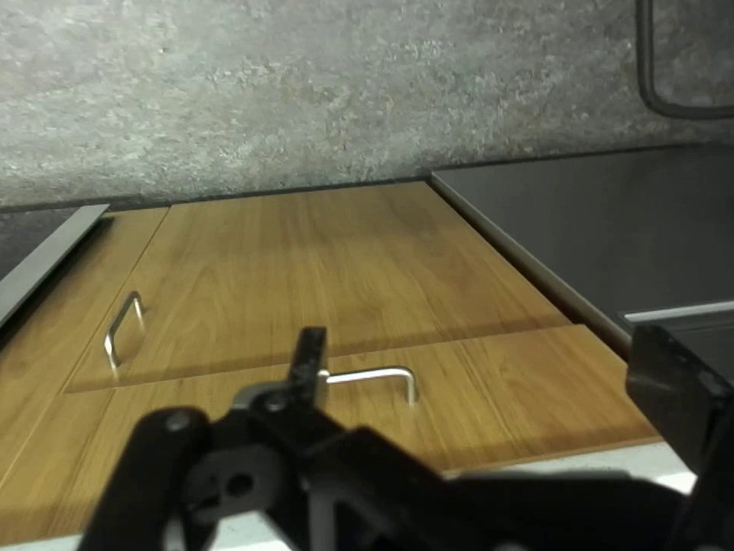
Which of point (668, 48) or point (262, 299) is the shorter distance from the camera? Reply in plain English.
Point (262, 299), I think.
If you stretched a string from the handle seen at (370, 373) straight to point (631, 326), how long would it be, in cm? Reply in plain English.
Best guess: 23 cm.
